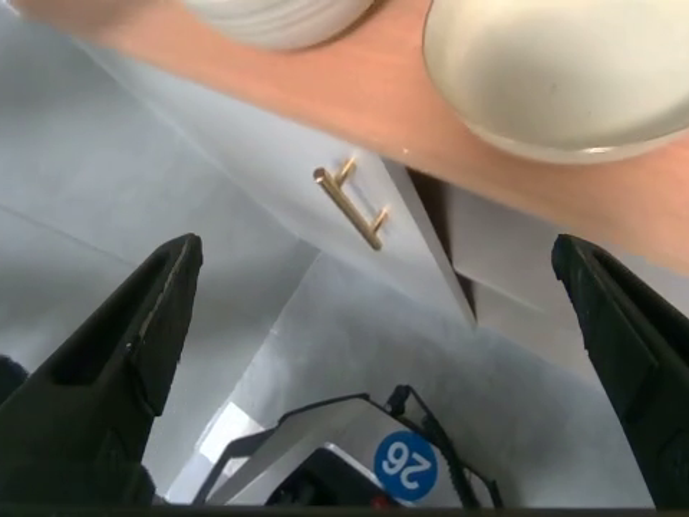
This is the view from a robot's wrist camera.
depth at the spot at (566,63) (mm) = 222
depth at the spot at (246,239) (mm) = 928
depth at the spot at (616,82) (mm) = 210
